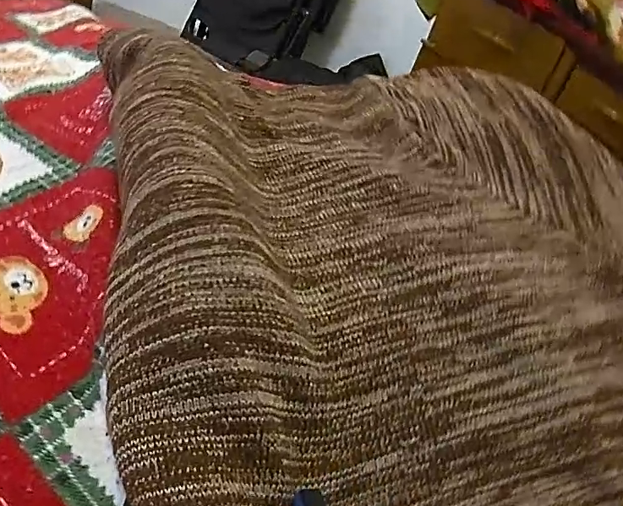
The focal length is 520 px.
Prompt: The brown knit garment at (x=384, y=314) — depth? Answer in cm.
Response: 14.8 centimeters.

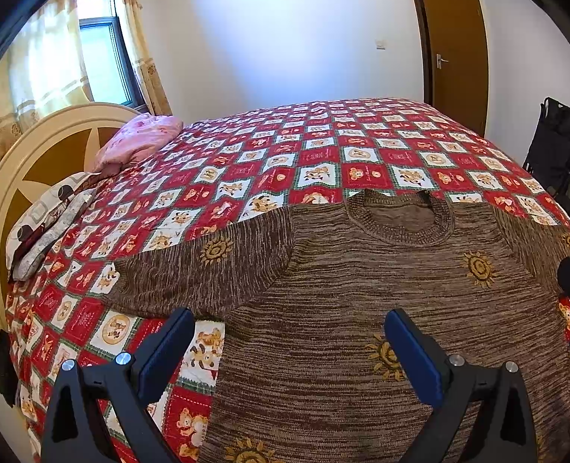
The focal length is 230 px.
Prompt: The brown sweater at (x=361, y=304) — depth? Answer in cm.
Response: 21.4 centimeters.

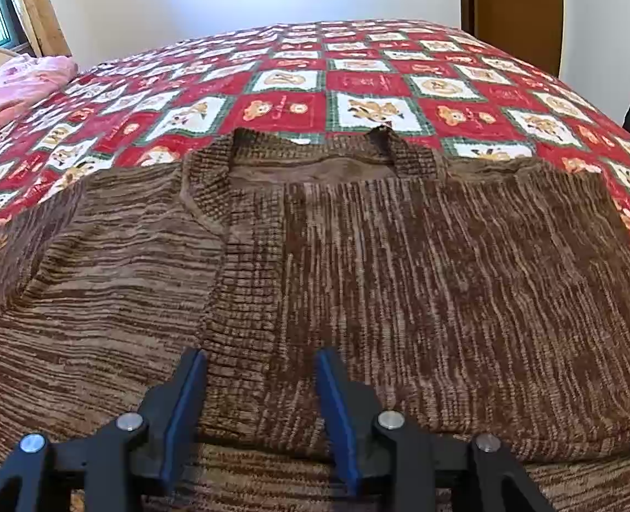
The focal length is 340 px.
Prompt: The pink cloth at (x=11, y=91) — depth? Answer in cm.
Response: 70.1 centimeters.

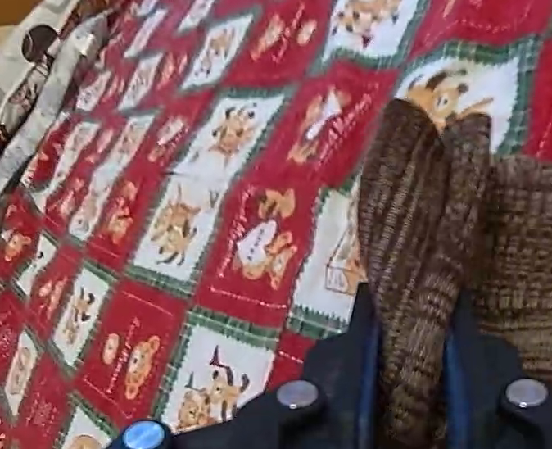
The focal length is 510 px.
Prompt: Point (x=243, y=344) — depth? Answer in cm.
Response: 24.2 centimeters.

